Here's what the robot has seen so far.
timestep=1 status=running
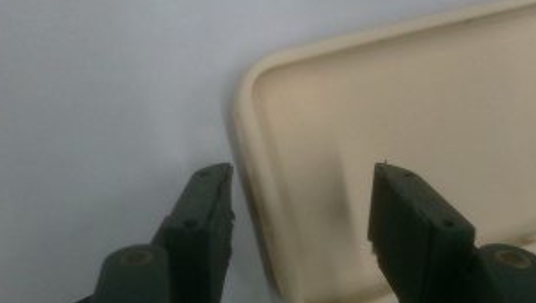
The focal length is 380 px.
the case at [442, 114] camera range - 5.0 inches
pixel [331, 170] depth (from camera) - 4.7 inches
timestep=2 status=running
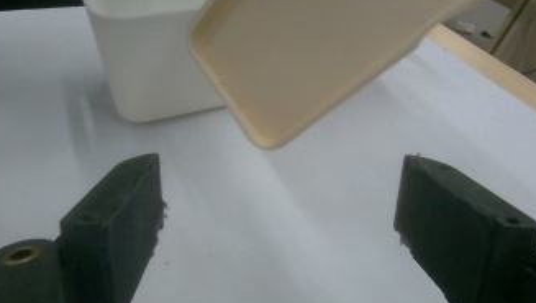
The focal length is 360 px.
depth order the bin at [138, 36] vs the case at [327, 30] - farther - the bin
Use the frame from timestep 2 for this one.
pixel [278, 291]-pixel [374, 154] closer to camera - pixel [278, 291]
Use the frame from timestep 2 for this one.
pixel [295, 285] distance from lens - 8.1 inches
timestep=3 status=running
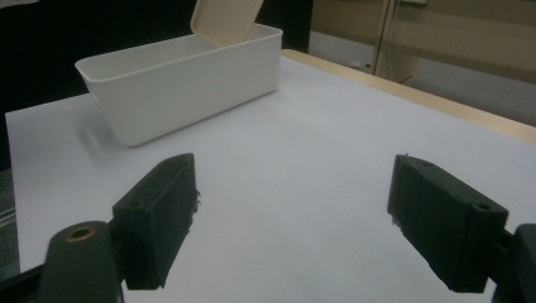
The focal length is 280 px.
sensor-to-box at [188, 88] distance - 13.8 inches
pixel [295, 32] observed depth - 49.6 inches
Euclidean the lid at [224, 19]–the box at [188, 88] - 5.1 inches
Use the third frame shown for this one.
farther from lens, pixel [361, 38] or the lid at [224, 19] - pixel [361, 38]
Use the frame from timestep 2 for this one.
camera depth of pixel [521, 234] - 2.7 inches
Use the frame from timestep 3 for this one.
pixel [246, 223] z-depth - 9.8 inches
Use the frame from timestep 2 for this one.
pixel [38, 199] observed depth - 8.6 inches
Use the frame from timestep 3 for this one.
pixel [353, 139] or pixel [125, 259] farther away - pixel [353, 139]
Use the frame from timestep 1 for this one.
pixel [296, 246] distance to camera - 4.7 inches
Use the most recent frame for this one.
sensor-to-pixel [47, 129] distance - 15.3 inches
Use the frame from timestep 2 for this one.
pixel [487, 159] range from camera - 12.0 inches
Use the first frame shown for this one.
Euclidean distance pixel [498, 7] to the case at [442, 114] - 1.6 inches
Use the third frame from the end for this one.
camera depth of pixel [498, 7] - 5.1 inches
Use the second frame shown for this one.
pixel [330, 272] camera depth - 8.4 inches
